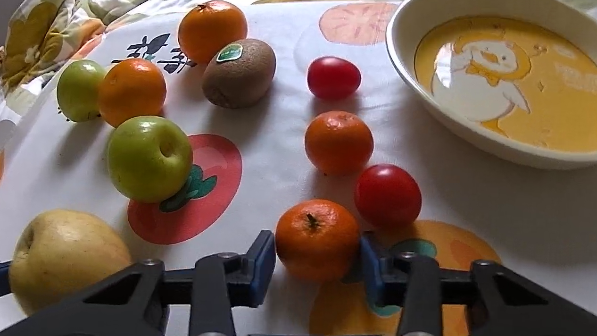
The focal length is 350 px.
> The kiwi at pixel (x=240, y=72) to the red tomato at pixel (x=386, y=195), how far? (Unit: centimetres)
roughly 12.8cm
> Ranking the green apple and the kiwi by distance from the camera, which comes out farther?
It's the kiwi.
> nearer the camera? the orange or the bowl
The closer one is the bowl.
> Jaw opening for the red tomato? (Unit: centimetres)
3.2cm wide.
